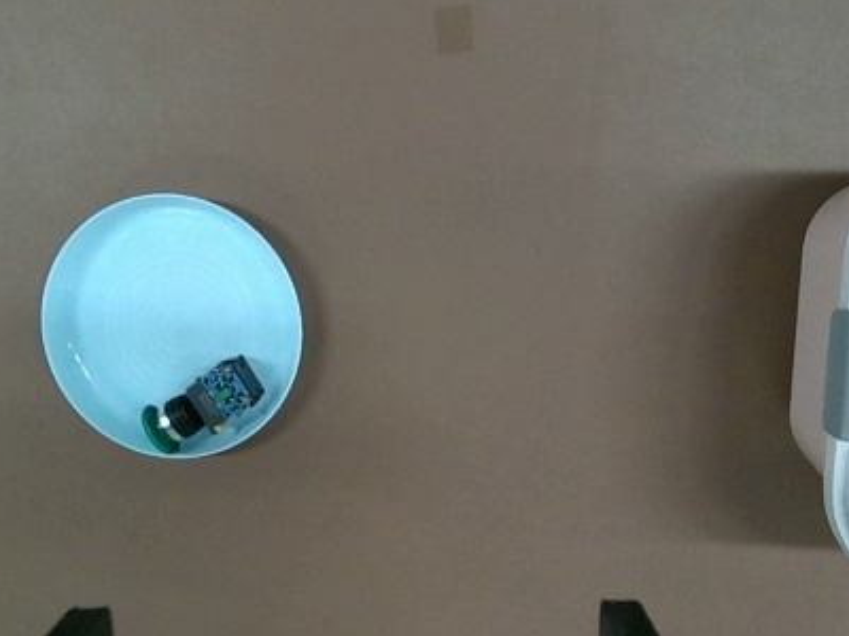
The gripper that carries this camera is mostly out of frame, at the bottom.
From where this photo was taken, how far away is the component at 204,399? 55.8 cm
In this wrist-cam shot, is the component at 204,399 on the left or the right side of the fingers? left
